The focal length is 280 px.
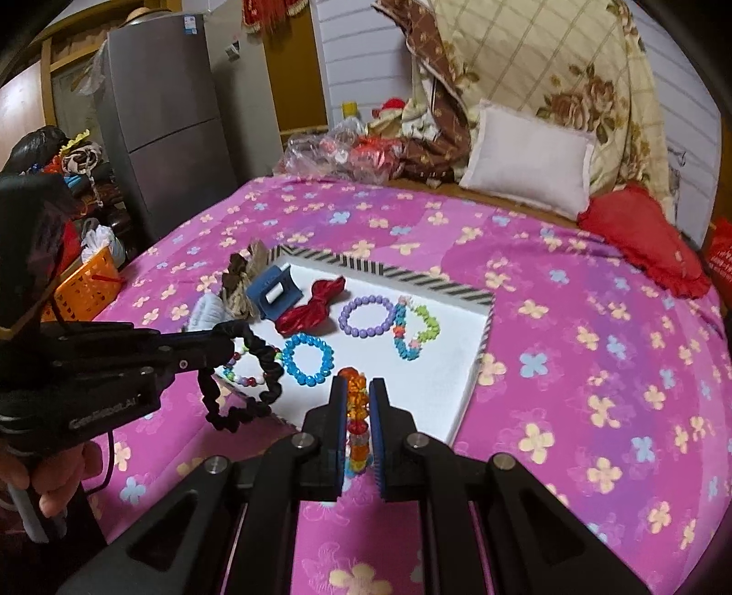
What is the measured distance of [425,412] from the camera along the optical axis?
24.2 centimetres

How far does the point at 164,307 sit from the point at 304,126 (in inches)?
47.30

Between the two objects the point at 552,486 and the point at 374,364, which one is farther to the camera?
the point at 374,364

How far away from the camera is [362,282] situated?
387mm

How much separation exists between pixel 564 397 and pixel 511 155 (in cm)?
74.9

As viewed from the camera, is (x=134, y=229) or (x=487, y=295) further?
(x=134, y=229)

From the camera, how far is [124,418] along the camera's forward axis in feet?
0.25

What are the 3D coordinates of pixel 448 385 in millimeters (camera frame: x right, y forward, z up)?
(94, 258, -71)

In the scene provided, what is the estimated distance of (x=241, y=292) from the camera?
13.59 inches

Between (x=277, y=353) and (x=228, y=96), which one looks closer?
(x=277, y=353)

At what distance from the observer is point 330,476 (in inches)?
2.57

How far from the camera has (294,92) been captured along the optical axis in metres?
1.05

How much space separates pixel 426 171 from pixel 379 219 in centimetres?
37.4

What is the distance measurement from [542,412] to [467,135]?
2.907 feet

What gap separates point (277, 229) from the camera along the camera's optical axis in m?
0.57

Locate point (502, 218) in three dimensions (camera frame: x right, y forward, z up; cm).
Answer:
(31.2, 50.2, 19.8)

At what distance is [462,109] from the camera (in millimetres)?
678

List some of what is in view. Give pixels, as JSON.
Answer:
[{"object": "orange bead bracelet", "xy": [357, 412]}]
